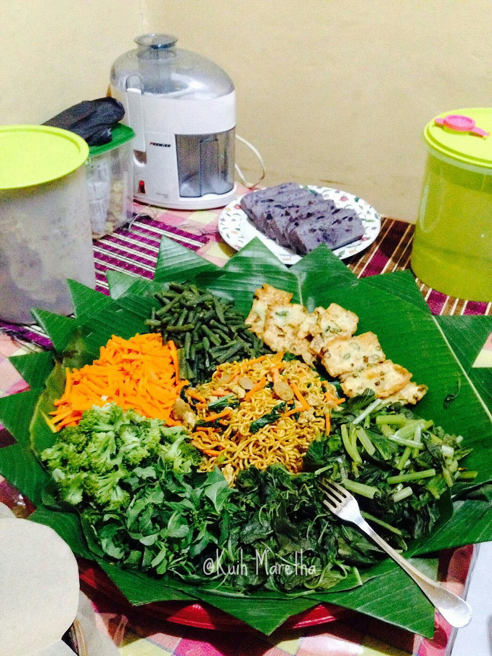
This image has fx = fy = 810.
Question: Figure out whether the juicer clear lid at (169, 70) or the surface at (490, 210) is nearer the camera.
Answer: the surface at (490, 210)

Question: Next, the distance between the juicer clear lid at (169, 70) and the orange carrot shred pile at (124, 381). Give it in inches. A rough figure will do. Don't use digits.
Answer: twenty-two inches

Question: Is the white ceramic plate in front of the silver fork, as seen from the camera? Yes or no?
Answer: no

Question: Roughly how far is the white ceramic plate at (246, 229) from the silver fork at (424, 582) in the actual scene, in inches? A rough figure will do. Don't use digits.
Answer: twenty-four inches

